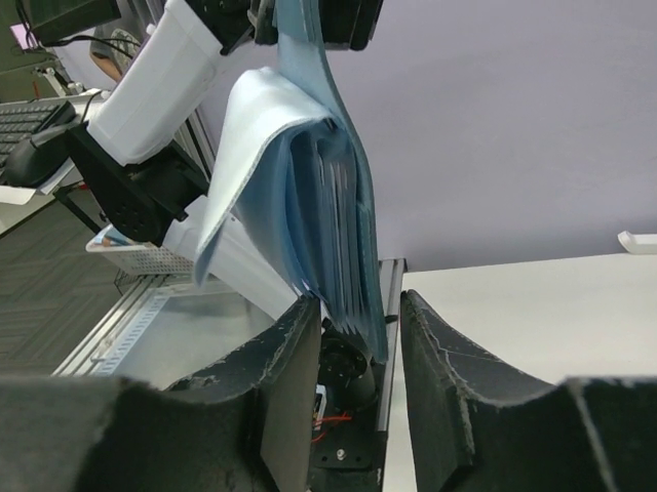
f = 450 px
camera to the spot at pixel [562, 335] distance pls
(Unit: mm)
570mm.

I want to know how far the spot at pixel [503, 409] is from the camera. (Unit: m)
0.041m.

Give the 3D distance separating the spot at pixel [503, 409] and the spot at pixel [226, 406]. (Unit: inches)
1.2in.

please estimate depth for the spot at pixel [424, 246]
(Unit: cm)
79.1cm.

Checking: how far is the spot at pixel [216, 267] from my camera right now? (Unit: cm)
47.7cm.

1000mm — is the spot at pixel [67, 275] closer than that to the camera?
Nope.

